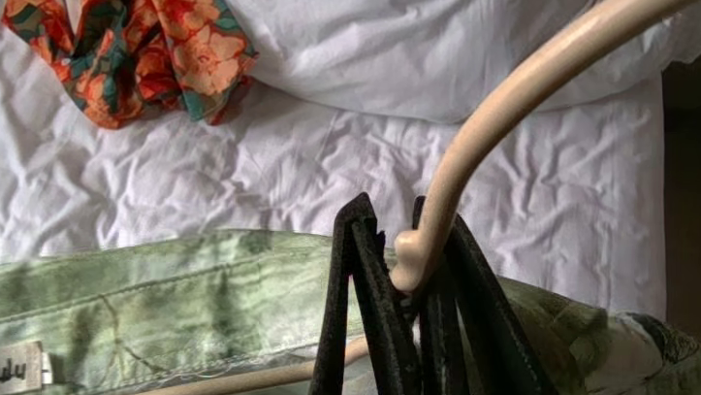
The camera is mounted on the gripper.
Q1. Please tell me the depth of the surface at (77, 12) as seen from the camera. Report lengths in centimetres. A rough figure will do. Format: JSON
A1. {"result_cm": 88}

Q2. Estimate the distance from the camera to the surface at (562, 236). Report lengths in centimetres. A rough figure will do. Format: JSON
A2. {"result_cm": 82}

Q3. Estimate the distance from the camera to the surface at (113, 158). Report lengths in centimetres. A rough figure will do. Format: JSON
A3. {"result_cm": 82}

Q4. Camera-to-surface at (67, 128) range (centimetres)? A rough figure will do. Format: JSON
A4. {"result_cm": 84}

Q5. Could you check if the surface at (237, 7) is closer to the camera than 200cm? Format: JSON
A5. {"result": true}

Q6. What depth does the camera see the surface at (35, 21) at (centimetres)? A rough figure will do. Format: JSON
A6. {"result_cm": 88}

Q7. Compute the depth of the surface at (2, 27) in camera coordinates. Report lengths in centimetres. A rough figure will do. Format: JSON
A7. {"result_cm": 91}

